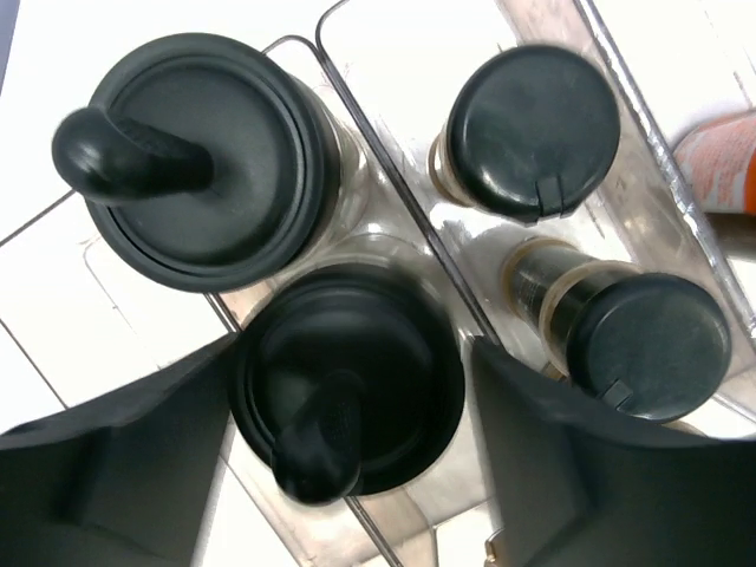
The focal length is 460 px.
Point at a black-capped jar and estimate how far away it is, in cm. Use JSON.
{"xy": [347, 412], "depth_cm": 9.5}
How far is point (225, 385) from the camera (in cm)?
13.1
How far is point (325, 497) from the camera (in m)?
0.082
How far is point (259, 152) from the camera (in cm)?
10.5
